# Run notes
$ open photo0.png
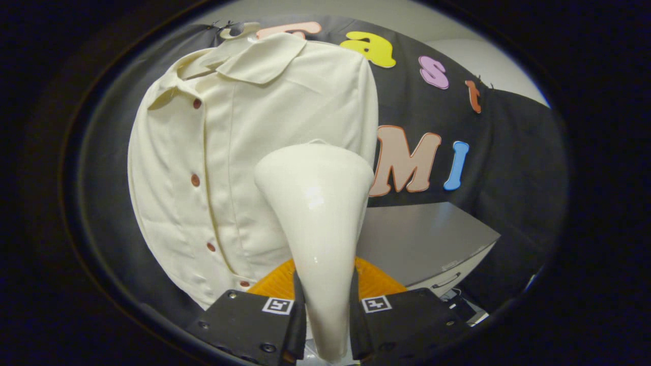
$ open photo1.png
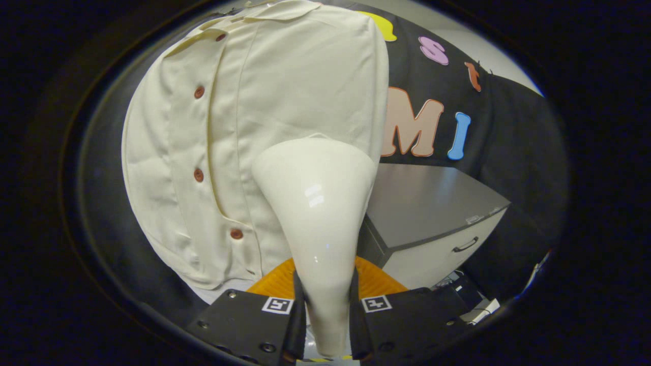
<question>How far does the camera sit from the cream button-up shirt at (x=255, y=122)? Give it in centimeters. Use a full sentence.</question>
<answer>The depth at the cream button-up shirt at (x=255, y=122) is 13.0 cm.</answer>
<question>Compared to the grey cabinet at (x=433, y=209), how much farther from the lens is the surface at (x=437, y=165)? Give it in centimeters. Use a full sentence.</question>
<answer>Along the optical axis, the surface at (x=437, y=165) is offset behind the grey cabinet at (x=433, y=209) by 43.2 cm.</answer>
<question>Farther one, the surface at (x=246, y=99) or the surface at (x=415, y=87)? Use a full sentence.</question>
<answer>For the surface at (x=246, y=99) versus the surface at (x=415, y=87), the deeper object is the surface at (x=415, y=87).</answer>
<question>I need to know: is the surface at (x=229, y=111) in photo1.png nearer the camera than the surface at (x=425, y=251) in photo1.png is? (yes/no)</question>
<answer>Yes.</answer>
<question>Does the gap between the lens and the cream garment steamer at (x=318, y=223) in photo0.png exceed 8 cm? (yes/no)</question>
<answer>Yes.</answer>
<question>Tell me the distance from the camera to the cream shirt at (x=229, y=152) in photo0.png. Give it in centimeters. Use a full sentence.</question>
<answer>The cream shirt at (x=229, y=152) in photo0.png is at a depth of 14.5 cm.</answer>
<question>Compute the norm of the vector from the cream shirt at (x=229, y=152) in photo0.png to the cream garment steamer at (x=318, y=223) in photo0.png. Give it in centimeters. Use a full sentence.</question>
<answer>The 3D distance between the cream shirt at (x=229, y=152) in photo0.png and the cream garment steamer at (x=318, y=223) in photo0.png comes to 12.4 cm.</answer>
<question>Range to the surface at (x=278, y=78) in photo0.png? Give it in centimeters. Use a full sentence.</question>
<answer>From where the picture was taken, the surface at (x=278, y=78) in photo0.png is about 12.9 cm away.</answer>
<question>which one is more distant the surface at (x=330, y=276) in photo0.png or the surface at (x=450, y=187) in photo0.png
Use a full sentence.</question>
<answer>Of the surface at (x=330, y=276) in photo0.png and the surface at (x=450, y=187) in photo0.png, the camera is farther from the surface at (x=450, y=187) in photo0.png.</answer>
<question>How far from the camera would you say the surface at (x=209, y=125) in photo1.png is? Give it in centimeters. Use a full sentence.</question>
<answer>Measured from the camera, the surface at (x=209, y=125) in photo1.png is 11.9 cm away.</answer>
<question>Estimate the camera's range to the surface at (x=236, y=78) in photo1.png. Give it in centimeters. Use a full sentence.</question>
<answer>From the lens, the surface at (x=236, y=78) in photo1.png is about 10.4 cm away.</answer>
